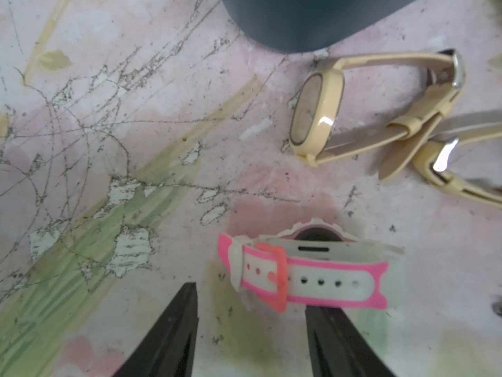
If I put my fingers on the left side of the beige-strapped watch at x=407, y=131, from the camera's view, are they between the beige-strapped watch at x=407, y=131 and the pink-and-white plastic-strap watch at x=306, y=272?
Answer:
Yes
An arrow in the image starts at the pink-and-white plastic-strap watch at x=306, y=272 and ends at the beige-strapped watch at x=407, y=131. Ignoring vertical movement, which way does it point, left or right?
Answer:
Right
